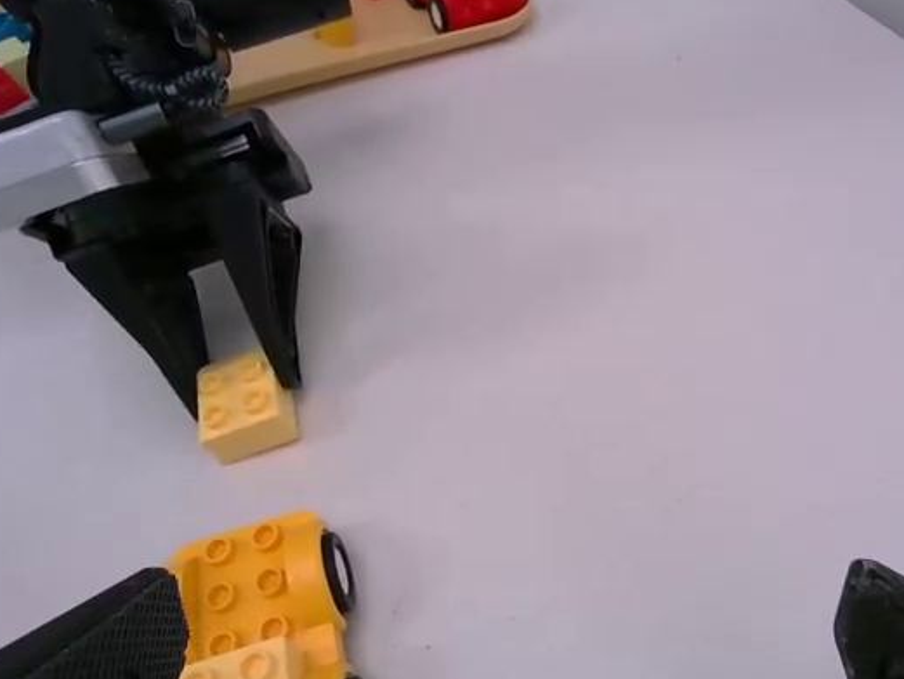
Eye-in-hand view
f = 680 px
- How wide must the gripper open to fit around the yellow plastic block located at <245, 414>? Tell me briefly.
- 35 mm or so.
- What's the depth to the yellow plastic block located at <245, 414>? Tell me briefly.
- Around 263 mm.
